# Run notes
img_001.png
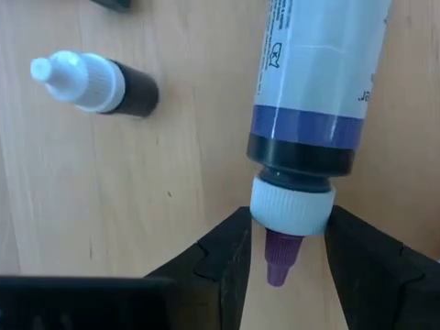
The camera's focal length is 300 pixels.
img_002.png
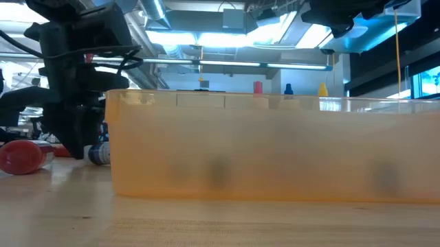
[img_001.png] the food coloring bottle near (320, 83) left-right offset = right 0.8 cm
